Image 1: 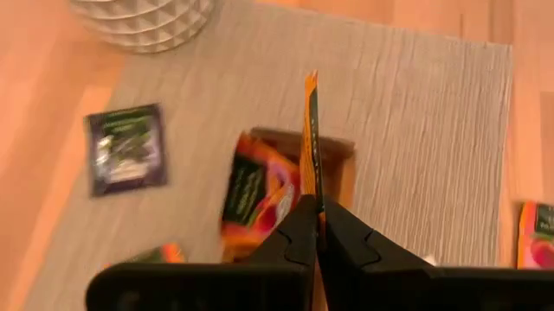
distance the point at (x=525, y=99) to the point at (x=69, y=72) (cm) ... 44
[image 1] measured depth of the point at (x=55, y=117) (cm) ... 26
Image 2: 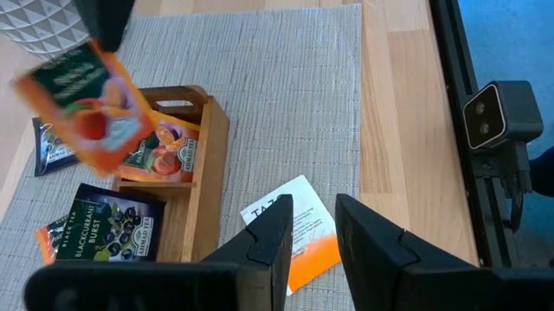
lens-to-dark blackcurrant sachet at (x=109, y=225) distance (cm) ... 21
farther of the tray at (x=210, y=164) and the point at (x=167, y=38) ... point at (x=167, y=38)
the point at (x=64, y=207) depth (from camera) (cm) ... 29
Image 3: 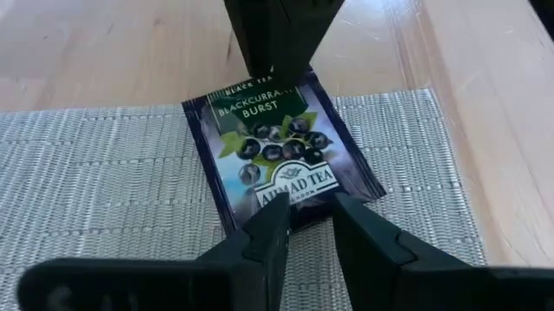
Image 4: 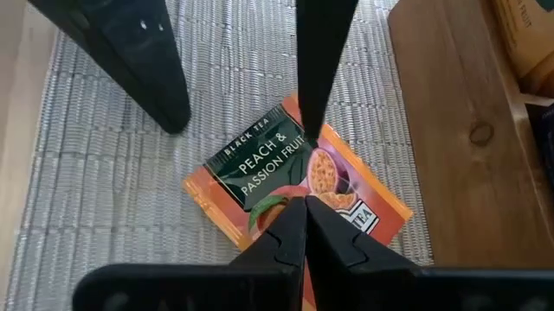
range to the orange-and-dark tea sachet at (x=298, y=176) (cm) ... 12
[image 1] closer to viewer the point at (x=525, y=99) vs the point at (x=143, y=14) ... point at (x=143, y=14)
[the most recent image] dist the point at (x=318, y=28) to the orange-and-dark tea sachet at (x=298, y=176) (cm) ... 6
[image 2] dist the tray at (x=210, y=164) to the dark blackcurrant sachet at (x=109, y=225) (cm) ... 9
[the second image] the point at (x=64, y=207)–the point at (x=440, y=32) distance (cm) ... 44
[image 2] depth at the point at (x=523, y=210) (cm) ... 23
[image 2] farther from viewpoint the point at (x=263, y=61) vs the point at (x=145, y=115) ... point at (x=263, y=61)
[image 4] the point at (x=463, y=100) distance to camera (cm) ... 12
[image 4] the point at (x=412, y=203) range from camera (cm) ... 13
